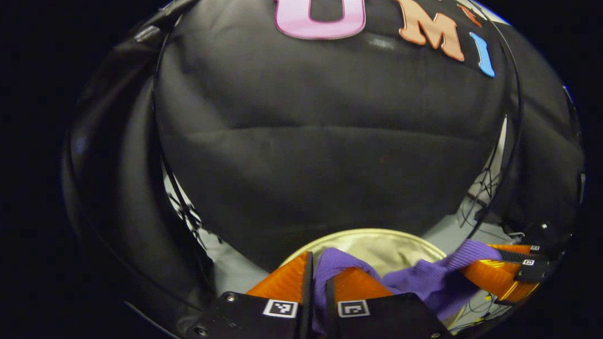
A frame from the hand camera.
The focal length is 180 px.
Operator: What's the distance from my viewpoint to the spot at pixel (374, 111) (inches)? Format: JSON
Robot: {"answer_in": 15.9}
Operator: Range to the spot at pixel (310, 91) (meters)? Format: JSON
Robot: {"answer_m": 0.385}
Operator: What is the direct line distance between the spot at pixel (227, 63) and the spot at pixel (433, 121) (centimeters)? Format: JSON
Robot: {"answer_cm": 59.3}
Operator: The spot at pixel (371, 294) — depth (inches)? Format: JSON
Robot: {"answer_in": 2.8}
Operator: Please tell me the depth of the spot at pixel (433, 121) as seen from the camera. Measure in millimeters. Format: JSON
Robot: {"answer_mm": 401}
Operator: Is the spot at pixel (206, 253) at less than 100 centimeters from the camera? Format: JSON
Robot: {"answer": true}
